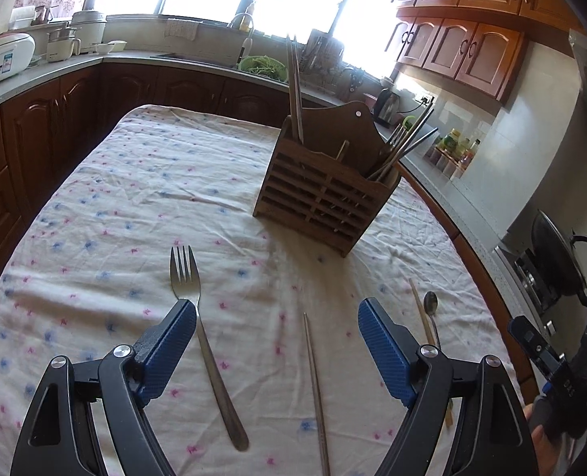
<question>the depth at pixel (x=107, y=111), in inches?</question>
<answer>Seen from the camera, pixel (x=107, y=111) lies at a depth of 37.7 inches.</answer>
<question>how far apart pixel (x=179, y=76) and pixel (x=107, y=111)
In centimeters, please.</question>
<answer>A string stretched from pixel (x=179, y=76) to pixel (x=107, y=111) would measure 47.4 centimeters.</answer>
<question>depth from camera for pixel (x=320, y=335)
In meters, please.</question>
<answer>Measured from the camera, pixel (x=320, y=335) is 0.238 meters away.</answer>
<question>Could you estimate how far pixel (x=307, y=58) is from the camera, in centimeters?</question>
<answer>Pixel (x=307, y=58) sits 129.9 centimeters from the camera.</answer>
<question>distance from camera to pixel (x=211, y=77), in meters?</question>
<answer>Measured from the camera, pixel (x=211, y=77) is 0.999 meters away.</answer>
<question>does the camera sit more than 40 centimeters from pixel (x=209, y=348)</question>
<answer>no</answer>
